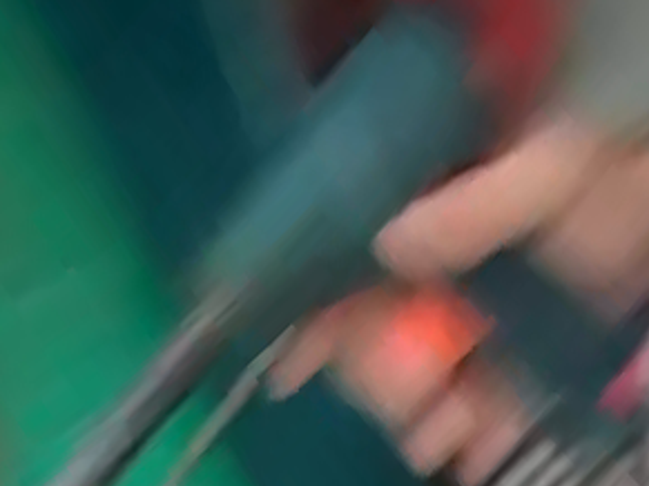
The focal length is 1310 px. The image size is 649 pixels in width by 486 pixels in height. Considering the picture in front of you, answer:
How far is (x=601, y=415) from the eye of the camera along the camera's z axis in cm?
37.6

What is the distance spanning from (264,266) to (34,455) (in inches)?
5.23

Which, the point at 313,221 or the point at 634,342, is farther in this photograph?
the point at 634,342

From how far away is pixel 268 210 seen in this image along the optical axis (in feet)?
1.059

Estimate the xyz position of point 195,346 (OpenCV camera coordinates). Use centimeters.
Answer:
(-3.1, 2.5, 31.5)

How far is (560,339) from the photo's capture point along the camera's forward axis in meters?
0.373

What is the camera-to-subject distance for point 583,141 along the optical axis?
350mm

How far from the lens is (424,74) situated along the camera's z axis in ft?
1.105

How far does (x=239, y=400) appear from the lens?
0.328 metres

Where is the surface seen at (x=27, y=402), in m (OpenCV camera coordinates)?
(-0.096, 0.052, 0.423)

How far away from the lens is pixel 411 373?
35.3cm

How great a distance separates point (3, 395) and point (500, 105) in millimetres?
190

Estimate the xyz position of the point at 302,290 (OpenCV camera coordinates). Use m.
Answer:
(-0.006, 0.012, 0.325)

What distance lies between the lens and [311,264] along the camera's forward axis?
0.324m

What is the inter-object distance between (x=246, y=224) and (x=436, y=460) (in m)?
0.083

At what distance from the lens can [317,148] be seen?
0.326 metres

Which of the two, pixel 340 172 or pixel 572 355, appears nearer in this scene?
pixel 340 172

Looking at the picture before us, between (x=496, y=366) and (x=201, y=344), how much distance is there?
0.294ft

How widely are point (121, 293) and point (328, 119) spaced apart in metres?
0.166

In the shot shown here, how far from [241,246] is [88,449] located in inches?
2.40

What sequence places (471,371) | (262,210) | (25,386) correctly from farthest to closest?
(25,386) → (471,371) → (262,210)

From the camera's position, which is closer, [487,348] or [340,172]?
[340,172]

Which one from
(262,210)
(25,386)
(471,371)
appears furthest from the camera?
(25,386)
